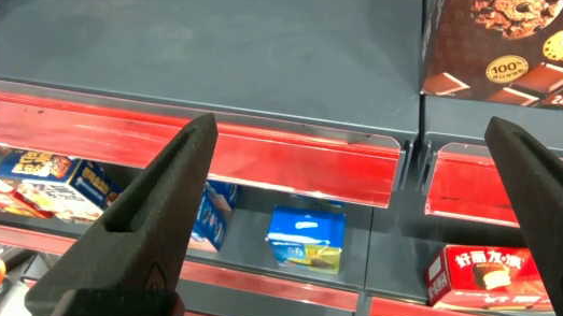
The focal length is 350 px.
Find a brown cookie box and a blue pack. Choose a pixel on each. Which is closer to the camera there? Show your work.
Brown cookie box: pixel (465, 41), depth ≈ 17.3 cm
Blue pack: pixel (305, 235), depth ≈ 45.2 cm
Compare the depths: 17.3 < 45.2
Closer: brown cookie box
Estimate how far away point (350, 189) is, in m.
0.213
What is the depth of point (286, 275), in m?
0.547
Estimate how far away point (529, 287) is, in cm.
43.6
